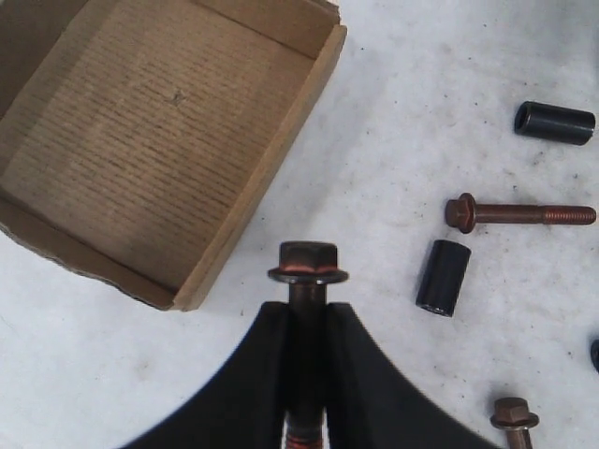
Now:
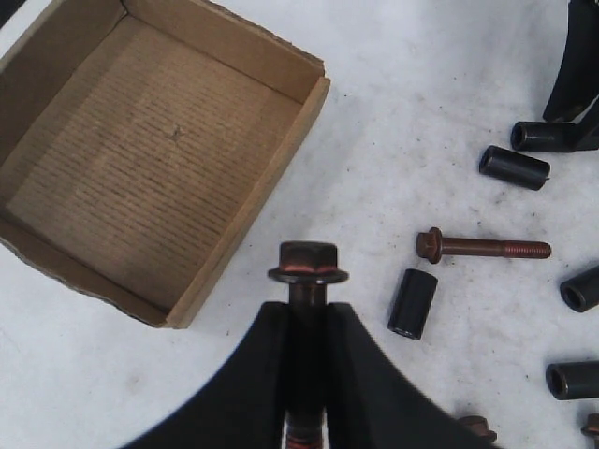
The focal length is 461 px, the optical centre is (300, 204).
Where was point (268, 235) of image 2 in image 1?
[281, 206]
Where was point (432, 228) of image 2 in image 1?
[464, 194]
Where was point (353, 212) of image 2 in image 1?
[374, 179]
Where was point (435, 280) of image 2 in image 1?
[468, 251]
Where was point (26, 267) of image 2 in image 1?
[19, 248]
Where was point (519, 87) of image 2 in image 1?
[558, 33]
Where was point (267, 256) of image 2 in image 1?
[281, 230]
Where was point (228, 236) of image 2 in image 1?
[238, 208]
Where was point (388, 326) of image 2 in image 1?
[417, 303]
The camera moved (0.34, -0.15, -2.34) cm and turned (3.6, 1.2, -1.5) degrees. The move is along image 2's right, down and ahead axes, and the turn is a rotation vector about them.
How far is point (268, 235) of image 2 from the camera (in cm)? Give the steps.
In image 1: (281, 206)
Lens distortion: small
With the camera's turn undone = (281, 206) rotated by (-3.6, -1.2, 1.5) degrees = (271, 234)
Disparity in x = 271 − 268 = 3 px, too small to triangulate
Estimated depth ≈ 26.2 cm
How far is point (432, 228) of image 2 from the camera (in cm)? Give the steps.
In image 1: (464, 194)
Lens distortion: small
With the camera's turn undone = (464, 194) rotated by (-3.6, -1.2, 1.5) degrees = (453, 227)
Disparity in x = 453 − 432 = 21 px
Pixels from centre = 453 − 300 = 153 px
Depth = (focal length × move right − pixels from centre × move ahead) ÷ disparity = (461 × 0.34 − 153 × (-2.34)) ÷ 21 = (156.74 − (-358.02)) ÷ 21 = 514.76 ÷ 21 = 24.5 cm
